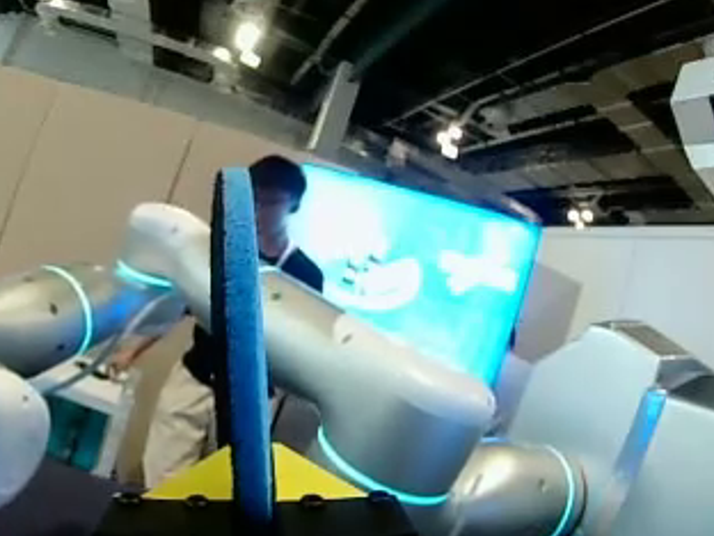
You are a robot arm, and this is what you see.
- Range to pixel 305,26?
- About 5573 millimetres.
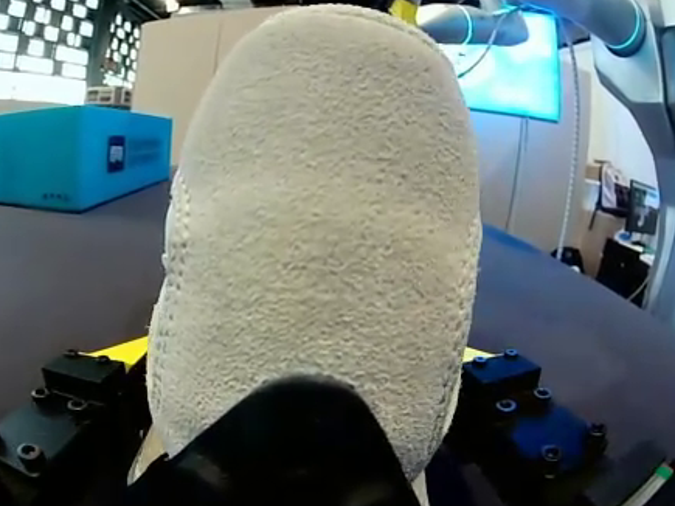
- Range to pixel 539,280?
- About 307 millimetres.
